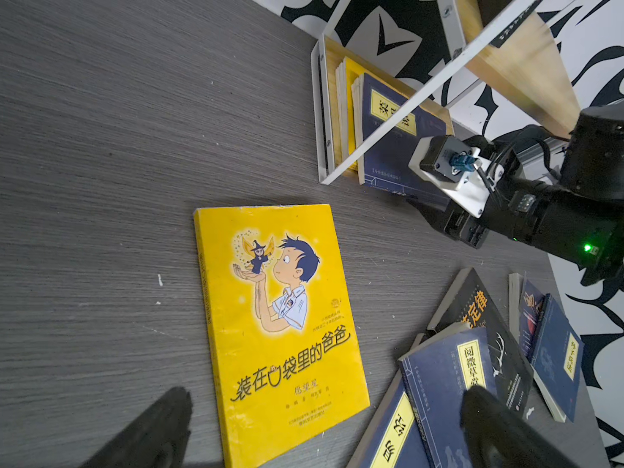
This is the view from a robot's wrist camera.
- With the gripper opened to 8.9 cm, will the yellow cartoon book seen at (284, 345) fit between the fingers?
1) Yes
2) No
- 2)
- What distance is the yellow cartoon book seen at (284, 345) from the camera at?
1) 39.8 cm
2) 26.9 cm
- 2)
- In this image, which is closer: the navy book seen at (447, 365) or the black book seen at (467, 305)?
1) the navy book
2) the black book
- 1)
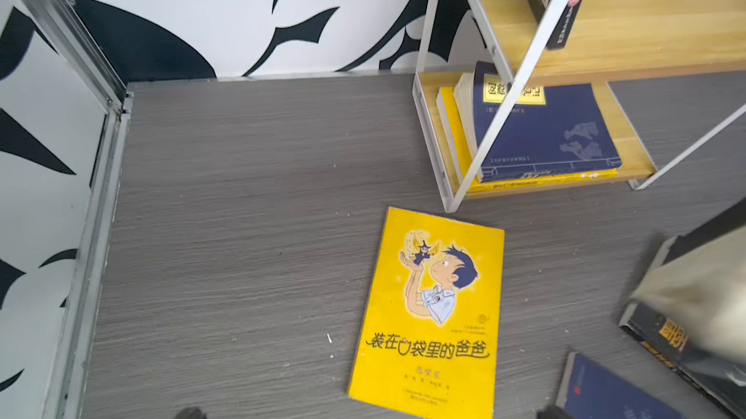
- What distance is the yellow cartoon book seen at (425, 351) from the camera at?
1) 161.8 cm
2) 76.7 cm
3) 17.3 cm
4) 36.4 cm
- 4)
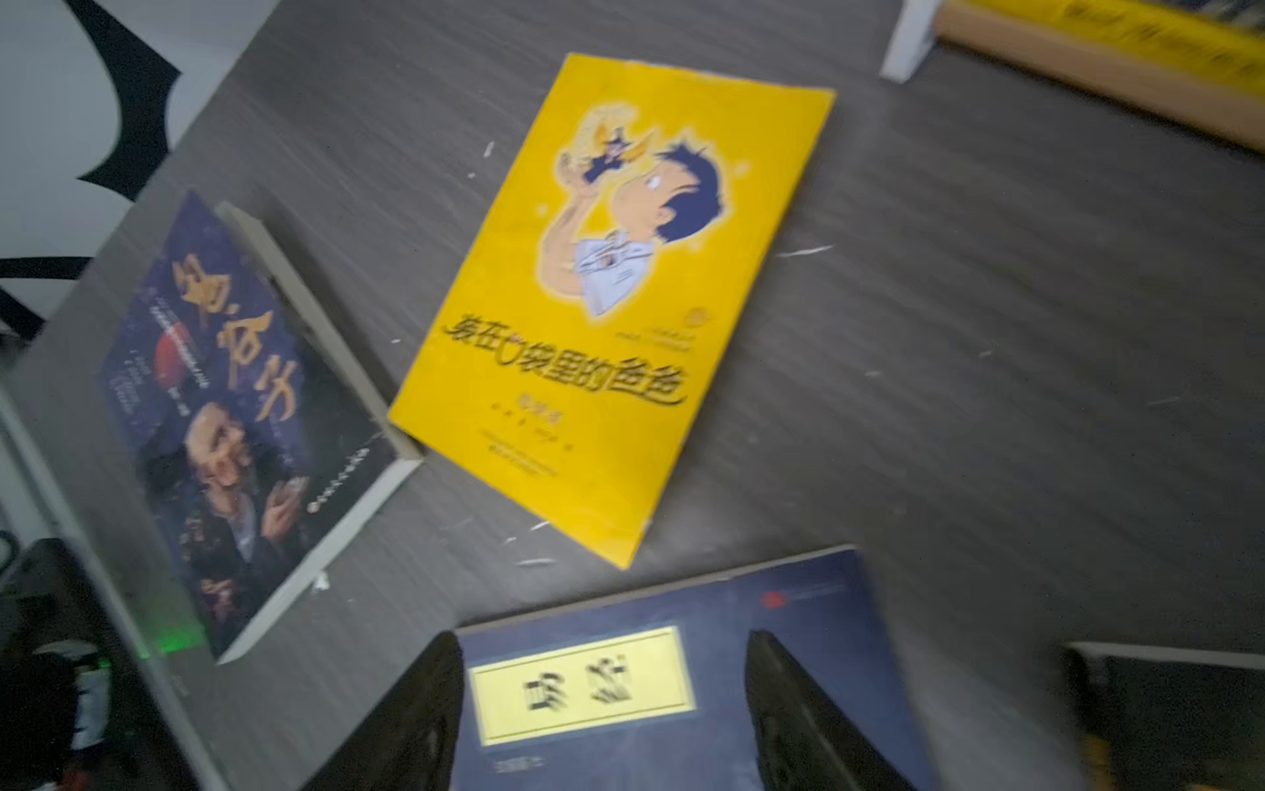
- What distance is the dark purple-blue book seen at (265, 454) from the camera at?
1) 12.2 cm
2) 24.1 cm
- 2)
